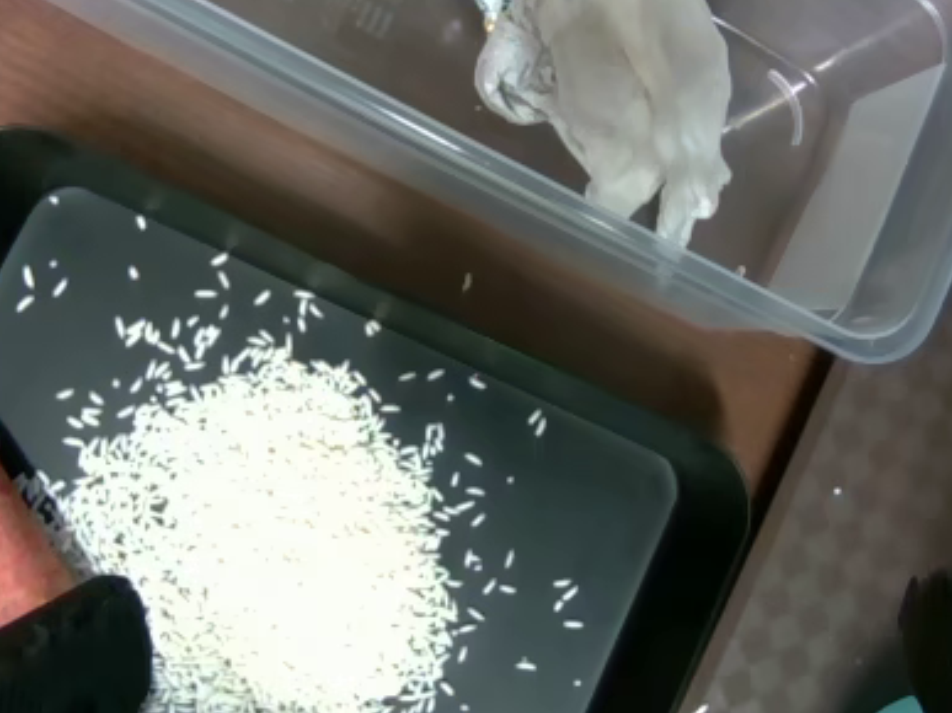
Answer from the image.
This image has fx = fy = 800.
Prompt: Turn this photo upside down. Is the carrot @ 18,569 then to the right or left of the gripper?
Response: Right

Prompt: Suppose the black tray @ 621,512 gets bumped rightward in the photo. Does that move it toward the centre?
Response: No

